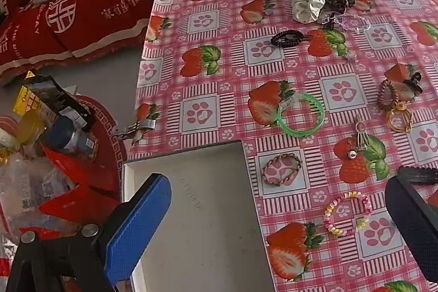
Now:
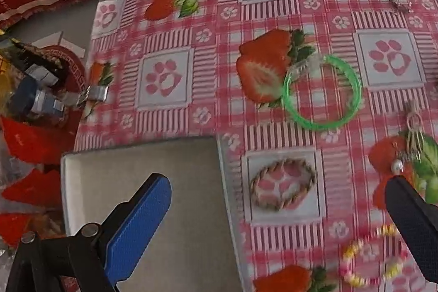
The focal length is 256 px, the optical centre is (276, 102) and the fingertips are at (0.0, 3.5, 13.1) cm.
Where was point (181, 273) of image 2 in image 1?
[216, 238]
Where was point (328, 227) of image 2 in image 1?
[313, 195]
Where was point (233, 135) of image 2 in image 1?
[248, 144]
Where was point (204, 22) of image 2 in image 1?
[224, 78]
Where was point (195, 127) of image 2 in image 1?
[224, 141]
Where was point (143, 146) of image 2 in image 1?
[192, 151]
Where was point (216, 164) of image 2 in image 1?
[239, 160]
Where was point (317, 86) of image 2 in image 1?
[298, 112]
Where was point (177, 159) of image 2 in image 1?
[213, 160]
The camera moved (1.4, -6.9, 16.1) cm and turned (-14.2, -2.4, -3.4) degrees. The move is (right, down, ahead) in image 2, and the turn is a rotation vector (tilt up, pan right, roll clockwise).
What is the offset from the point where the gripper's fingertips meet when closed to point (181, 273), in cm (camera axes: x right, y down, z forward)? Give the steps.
Match in image 1: (216, 238)
Lens distortion: too large to triangulate
Depth by eye ≈ 20.4 cm
Right of the camera ≈ -9.6 cm
Down from the camera ≈ 17.4 cm
From the fingertips = (right, down, depth) - fingertips = (-9.6, 17.4, 20.4) - (0.0, 3.5, 13.1) = (-9.6, 13.9, 7.3) cm
Between the fingers? no
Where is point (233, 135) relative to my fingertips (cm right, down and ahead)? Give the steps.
Match in image 1: (248, 144)
Lens distortion: small
Without the rotation = (248, 144) rotated by (14.2, 2.4, 3.4) degrees = (259, 79)
Disparity in y = 79 - 135 = -56 px
Pixels from centre = 79 - 102 = -23 px
Depth = (focal length × move down - pixels from centre × move ahead) / disparity = (256 × (-6.9) - (-23) × 16.1) / (-56) = (-1766.4 - (-370.3)) / (-56) = -1396.1 / (-56) = 24.9 cm
Right of the camera = (x - centre x) × depth / focal length = (233 - 276) × 24.9 / 256 = -4.2 cm
Down from the camera = (y - centre y) × depth / focal length = (135 - 102) × 24.9 / 256 = 3.2 cm
From the fingertips = (right, down, depth) - fingertips = (-4.2, 3.2, 24.9) - (0.0, 3.5, 13.1) = (-4.2, -0.3, 11.8) cm
Between the fingers? no
